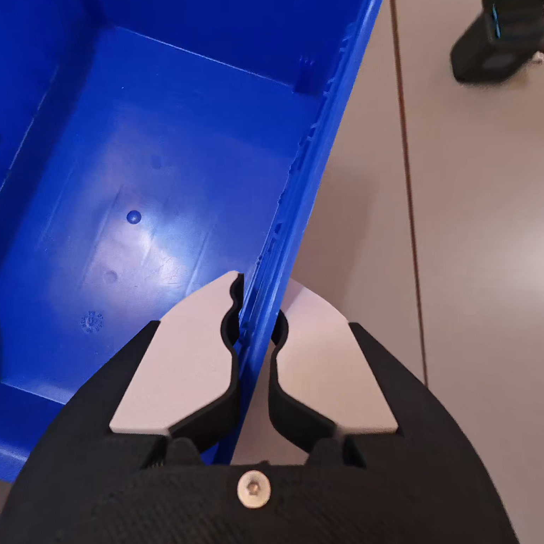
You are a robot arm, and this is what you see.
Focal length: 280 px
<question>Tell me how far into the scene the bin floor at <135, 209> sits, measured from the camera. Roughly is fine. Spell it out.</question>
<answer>nineteen centimetres</answer>
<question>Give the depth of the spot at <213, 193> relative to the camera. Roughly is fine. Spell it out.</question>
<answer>twenty centimetres</answer>
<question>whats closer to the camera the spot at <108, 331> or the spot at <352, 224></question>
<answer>the spot at <108, 331></answer>
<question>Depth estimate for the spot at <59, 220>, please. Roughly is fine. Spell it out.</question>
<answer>nineteen centimetres</answer>
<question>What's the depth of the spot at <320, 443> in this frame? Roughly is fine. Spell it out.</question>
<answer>six centimetres</answer>
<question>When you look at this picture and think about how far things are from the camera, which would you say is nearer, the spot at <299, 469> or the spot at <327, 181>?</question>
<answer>the spot at <299, 469></answer>
